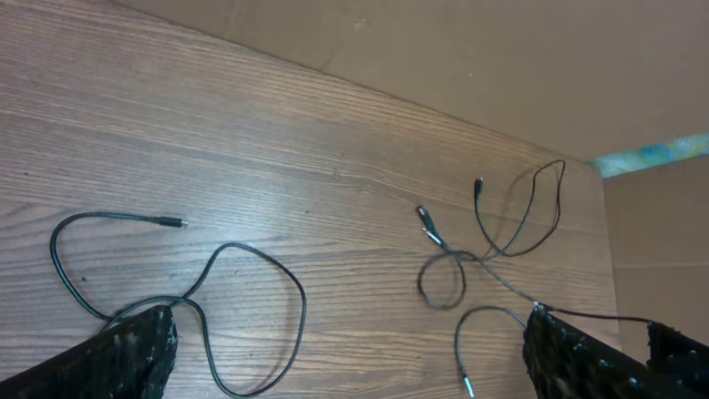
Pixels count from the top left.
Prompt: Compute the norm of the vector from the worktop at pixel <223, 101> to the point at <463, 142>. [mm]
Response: About 424 mm

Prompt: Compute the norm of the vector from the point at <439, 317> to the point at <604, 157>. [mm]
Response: About 624 mm

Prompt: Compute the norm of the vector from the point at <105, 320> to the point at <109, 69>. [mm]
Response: About 285 mm

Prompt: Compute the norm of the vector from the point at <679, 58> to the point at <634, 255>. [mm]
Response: About 479 mm

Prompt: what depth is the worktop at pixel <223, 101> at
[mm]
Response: About 474 mm

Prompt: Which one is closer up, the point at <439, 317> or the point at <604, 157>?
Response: The point at <439, 317>

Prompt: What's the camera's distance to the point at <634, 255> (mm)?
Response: About 793 mm

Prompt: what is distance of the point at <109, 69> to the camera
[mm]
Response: About 418 mm

